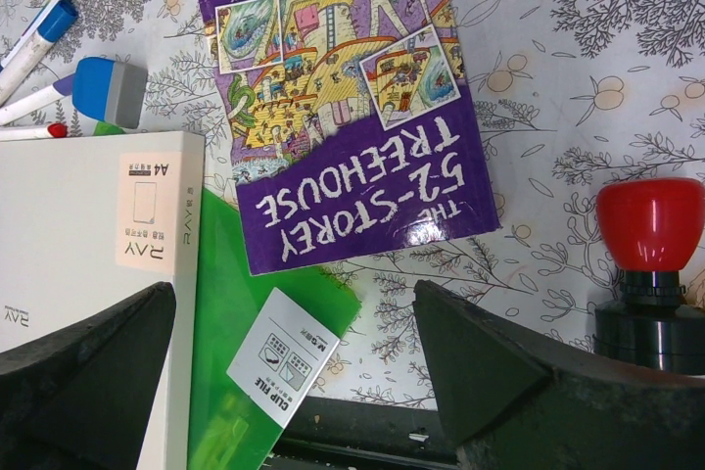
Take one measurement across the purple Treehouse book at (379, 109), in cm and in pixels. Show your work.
Physical size ≈ 12.6 cm
Edge pixels: (233, 137), (469, 92)
Size in pixels = sqrt((469 - 233)^2 + (137 - 92)^2) = 240 px
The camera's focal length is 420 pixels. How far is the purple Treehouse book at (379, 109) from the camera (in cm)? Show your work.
Distance = focal length * physical size / size in pixels = 420 * 12.6 / 240 = 22.1 cm
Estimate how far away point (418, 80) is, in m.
0.21
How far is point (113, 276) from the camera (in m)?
0.30
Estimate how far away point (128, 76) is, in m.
0.29
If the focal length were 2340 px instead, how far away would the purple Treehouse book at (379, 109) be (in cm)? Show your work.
Distance = focal length * physical size / size in pixels = 2340 * 12.6 / 240 = 122.8 cm
